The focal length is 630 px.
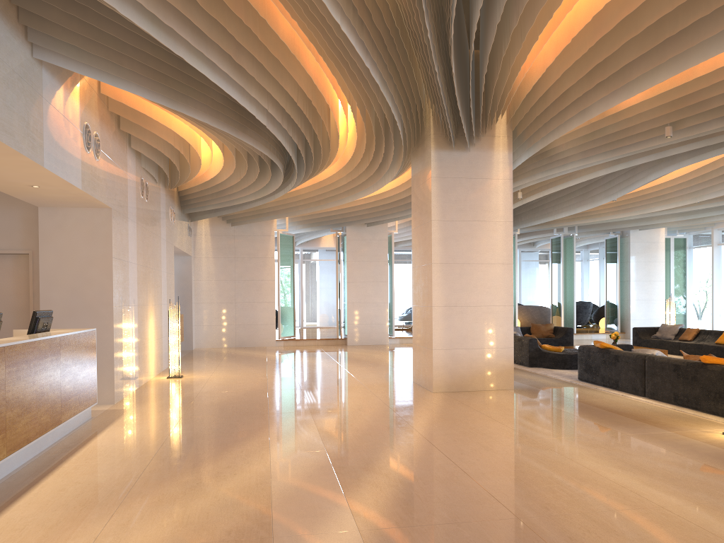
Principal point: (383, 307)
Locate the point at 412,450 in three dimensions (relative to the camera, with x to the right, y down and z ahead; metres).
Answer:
(0.26, 1.29, 5.65)

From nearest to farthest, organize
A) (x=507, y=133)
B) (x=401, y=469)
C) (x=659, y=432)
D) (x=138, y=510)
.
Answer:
(x=138, y=510) → (x=401, y=469) → (x=659, y=432) → (x=507, y=133)

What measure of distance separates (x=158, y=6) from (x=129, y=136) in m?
5.02

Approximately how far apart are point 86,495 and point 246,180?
921 centimetres

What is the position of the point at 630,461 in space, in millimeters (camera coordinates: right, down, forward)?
(2052, 1278, 5217)

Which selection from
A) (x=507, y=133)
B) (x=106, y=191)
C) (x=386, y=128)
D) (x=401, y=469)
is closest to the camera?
(x=401, y=469)

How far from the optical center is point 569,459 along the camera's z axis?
5302mm

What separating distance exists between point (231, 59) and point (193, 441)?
3.78m

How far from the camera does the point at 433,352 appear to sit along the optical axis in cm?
911

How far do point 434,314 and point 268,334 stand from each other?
10.2 meters

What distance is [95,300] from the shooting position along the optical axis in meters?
8.27

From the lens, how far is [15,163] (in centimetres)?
558

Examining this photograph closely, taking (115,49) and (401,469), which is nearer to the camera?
(401,469)

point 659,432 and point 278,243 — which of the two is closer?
point 659,432

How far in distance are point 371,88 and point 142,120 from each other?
3620 millimetres

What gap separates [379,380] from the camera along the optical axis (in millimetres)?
10499

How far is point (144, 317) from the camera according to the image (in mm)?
10459

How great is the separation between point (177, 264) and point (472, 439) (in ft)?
43.4

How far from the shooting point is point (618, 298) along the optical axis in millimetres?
20486

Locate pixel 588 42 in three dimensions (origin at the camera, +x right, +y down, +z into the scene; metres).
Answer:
(2.03, -2.63, 6.22)

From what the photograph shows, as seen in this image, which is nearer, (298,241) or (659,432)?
(659,432)

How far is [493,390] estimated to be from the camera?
9.26m

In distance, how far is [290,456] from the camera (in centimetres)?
548
